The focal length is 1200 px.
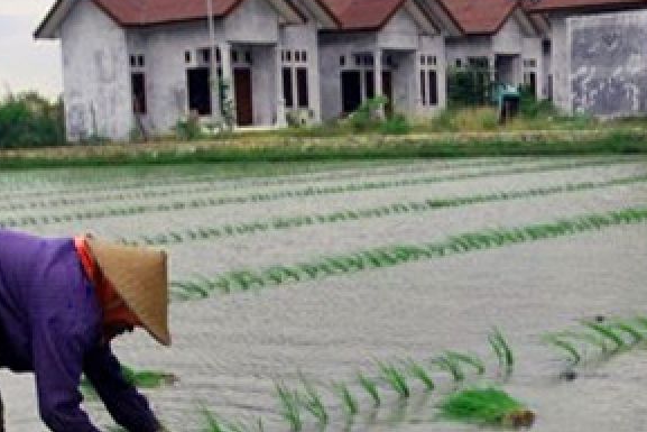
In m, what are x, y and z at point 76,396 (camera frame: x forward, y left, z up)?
(3.48, 0.70, -0.51)

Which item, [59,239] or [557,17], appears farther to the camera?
[557,17]

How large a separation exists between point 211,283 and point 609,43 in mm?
21765

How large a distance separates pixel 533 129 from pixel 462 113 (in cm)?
337

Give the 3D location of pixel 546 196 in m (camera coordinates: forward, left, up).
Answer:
(13.30, -2.50, 0.22)

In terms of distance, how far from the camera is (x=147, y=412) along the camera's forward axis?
3.88 meters

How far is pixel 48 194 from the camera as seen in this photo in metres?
17.5

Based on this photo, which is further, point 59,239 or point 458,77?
point 458,77

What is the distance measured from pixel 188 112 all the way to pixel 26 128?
4756 mm

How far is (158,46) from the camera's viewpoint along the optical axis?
32.0m

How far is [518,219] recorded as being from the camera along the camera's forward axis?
11.2 m

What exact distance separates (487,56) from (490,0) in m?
2.02

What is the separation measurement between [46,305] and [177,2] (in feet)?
93.9

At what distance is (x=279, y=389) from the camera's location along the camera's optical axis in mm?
4873

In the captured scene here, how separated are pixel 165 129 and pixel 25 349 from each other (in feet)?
94.2

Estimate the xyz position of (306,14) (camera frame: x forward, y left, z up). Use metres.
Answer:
(32.63, 0.43, 5.42)

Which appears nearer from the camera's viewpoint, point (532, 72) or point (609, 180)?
point (609, 180)

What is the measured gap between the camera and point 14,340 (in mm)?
3699

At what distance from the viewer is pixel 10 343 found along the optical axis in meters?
3.75

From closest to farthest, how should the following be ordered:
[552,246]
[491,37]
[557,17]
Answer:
[552,246] < [557,17] < [491,37]

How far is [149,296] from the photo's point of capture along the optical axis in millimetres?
3567

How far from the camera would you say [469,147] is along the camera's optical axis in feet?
75.3

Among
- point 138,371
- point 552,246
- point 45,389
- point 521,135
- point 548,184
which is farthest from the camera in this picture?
point 521,135
